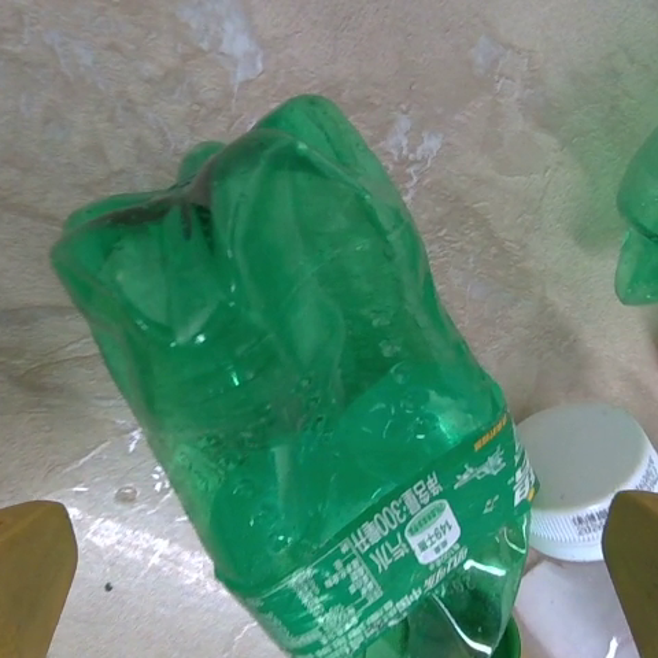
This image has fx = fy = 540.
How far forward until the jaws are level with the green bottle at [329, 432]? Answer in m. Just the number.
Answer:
0.006
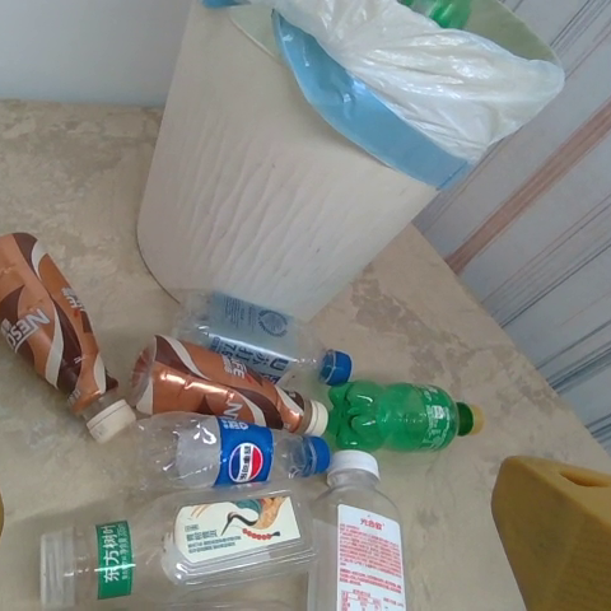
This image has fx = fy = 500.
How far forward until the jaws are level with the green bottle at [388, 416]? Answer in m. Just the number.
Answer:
0.260
